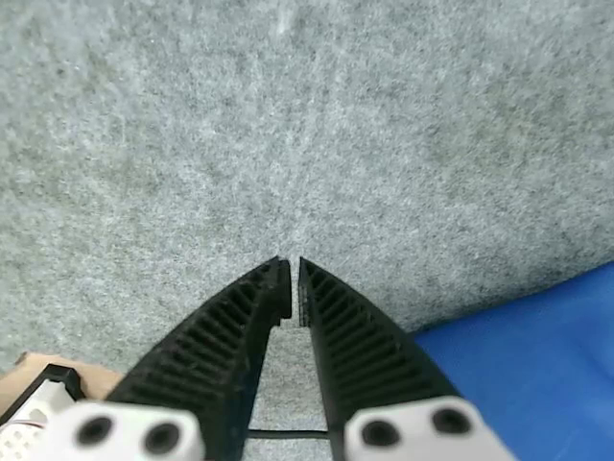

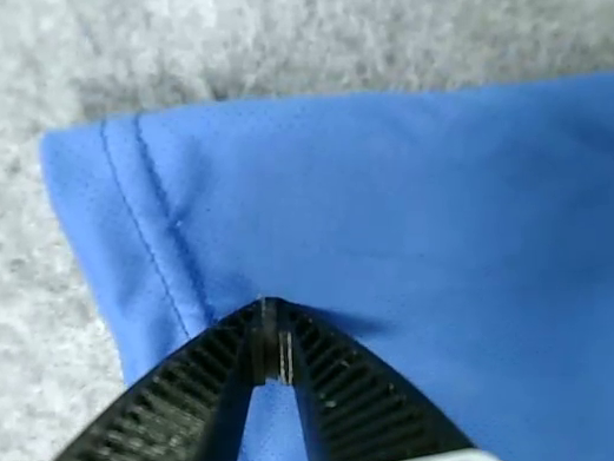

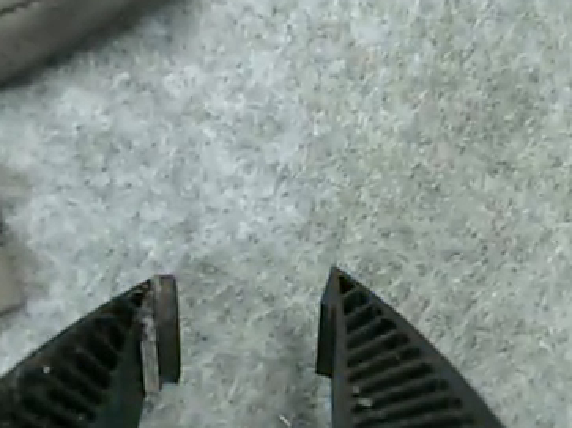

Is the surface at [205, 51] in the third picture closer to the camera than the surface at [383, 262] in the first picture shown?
Yes

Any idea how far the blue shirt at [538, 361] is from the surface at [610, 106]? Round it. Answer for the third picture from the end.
Around 4 inches

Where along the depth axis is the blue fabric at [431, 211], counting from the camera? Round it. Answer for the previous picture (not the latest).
Around 5 inches

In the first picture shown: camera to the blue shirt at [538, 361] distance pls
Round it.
Around 8 inches

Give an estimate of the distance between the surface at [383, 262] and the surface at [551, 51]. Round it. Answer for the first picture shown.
Around 4 inches

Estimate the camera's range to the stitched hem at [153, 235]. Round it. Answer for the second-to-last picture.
Around 4 inches

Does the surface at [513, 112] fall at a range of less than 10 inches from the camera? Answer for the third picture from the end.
Yes

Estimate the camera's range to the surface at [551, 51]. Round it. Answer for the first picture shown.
Around 6 inches

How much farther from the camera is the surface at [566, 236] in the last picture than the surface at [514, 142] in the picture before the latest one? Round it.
2 inches

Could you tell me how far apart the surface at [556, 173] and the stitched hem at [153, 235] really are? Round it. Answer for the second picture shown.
Around 3 inches

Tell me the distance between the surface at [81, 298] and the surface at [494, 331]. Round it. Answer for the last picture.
Around 3 inches

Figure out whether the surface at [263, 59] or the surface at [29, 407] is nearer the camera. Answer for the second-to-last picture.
The surface at [263, 59]

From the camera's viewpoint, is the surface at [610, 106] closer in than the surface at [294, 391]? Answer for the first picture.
Yes

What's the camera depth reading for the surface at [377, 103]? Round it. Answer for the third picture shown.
Around 6 inches

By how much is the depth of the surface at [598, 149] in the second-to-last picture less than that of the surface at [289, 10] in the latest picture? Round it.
1 inch

